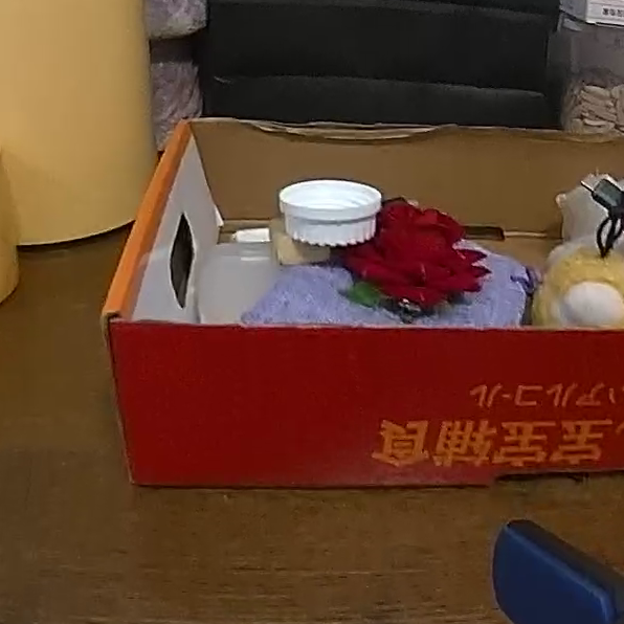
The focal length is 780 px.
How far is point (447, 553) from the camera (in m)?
0.251
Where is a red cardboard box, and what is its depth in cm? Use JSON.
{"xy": [504, 413], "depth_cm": 25.3}
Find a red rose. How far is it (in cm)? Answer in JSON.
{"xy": [414, 262], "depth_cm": 30.4}
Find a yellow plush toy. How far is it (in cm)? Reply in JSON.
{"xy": [598, 293], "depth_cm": 28.6}
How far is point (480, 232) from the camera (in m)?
0.462
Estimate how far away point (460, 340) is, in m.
0.237
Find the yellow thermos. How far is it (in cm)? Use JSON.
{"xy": [30, 27], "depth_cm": 39.8}
